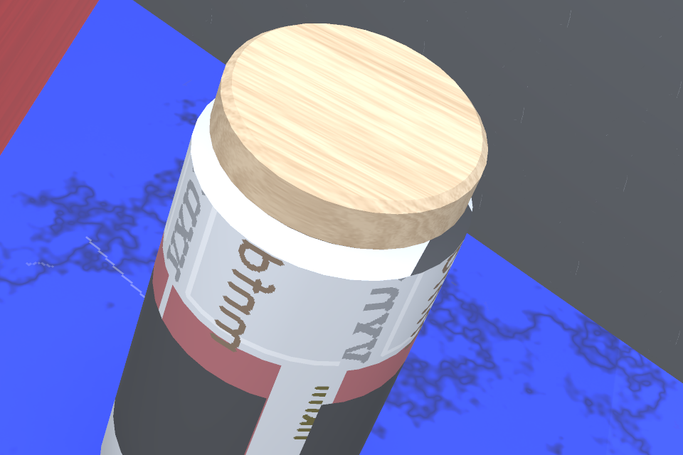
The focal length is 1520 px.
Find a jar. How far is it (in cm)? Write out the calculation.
Pixel: (299, 249)
Edges: (166, 223), (433, 300)
Size in the image = sqrt((433 - 166)^2 + (300 - 223)^2) = 278 px
Physical size: about 6.5 cm
Depth = focal length * physical size / size in the image = 1520 * 6.5 / 278 = 35.5 cm
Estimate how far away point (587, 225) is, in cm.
78.6
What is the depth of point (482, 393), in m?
0.489
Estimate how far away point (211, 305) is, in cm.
34.4
